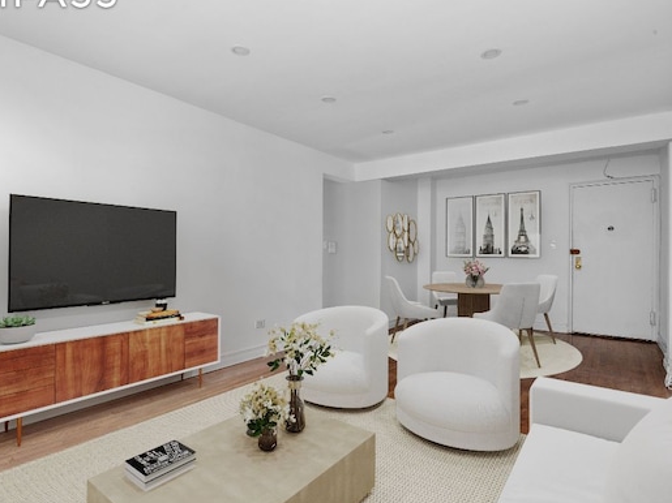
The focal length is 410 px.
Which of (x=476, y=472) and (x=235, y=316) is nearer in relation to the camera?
(x=476, y=472)

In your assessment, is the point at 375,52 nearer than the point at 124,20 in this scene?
No

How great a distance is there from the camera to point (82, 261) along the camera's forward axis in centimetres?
307

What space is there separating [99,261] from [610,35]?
4.08 m

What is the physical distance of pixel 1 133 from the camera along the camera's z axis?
2717 millimetres

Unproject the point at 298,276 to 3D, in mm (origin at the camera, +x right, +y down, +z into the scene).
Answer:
(-505, 333, 5291)

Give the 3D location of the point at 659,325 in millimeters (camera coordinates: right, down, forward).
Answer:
(4088, 935, 5342)

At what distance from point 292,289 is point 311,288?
0.37 metres

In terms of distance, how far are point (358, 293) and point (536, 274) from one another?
2700 mm

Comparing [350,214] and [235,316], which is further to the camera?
[350,214]

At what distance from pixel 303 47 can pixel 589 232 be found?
194 inches

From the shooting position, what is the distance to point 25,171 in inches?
112

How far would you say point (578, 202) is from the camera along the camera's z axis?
5.93 m

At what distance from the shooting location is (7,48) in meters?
2.75

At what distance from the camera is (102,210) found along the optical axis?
3190mm

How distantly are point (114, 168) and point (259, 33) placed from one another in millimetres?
1684

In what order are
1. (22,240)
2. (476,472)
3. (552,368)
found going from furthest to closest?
(552,368)
(22,240)
(476,472)

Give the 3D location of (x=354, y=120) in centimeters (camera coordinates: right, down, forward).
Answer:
(19, -146, 453)

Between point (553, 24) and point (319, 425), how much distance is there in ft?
9.44

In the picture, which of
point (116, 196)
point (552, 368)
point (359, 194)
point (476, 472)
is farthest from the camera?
point (359, 194)

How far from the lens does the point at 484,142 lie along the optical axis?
17.9 ft

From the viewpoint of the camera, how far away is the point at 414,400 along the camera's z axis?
2580 mm

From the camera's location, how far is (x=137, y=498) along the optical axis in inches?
56.5
